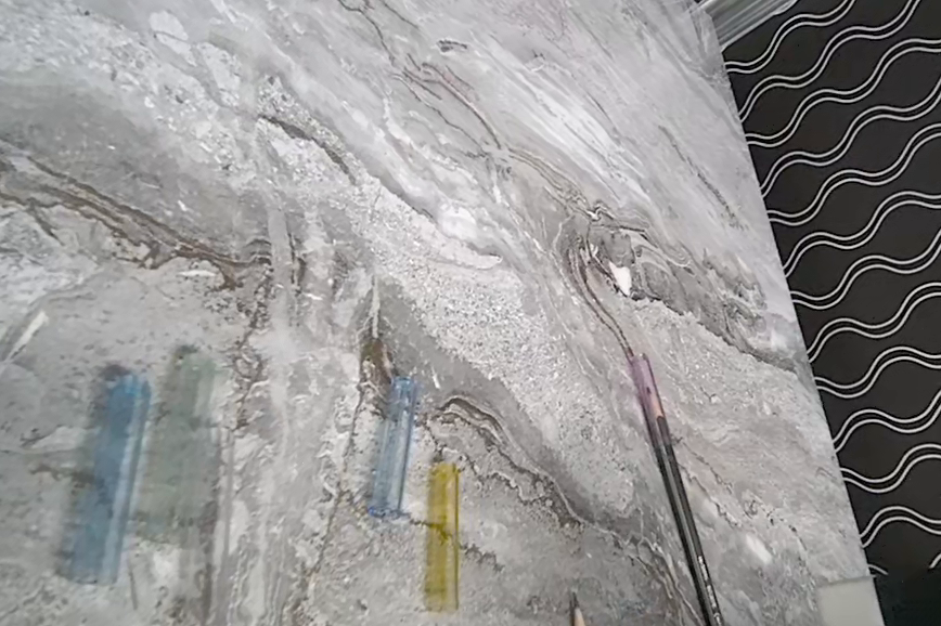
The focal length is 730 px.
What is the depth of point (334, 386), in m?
0.234
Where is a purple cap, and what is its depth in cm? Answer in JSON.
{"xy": [642, 380], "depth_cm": 38.6}
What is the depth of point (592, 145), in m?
0.430
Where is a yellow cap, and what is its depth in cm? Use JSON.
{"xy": [441, 537], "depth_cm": 24.8}
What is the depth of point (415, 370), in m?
0.264
